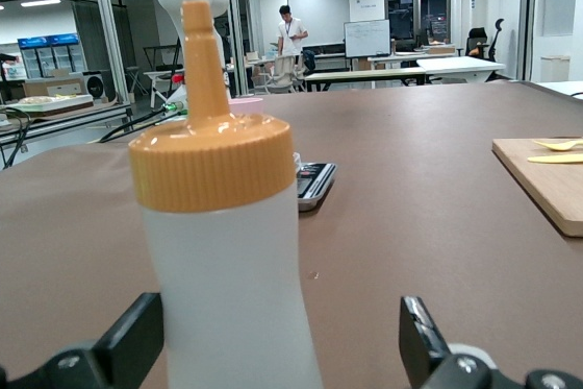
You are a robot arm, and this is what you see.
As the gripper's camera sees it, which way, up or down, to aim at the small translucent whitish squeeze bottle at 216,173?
up
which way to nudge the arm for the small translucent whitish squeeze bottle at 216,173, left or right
left
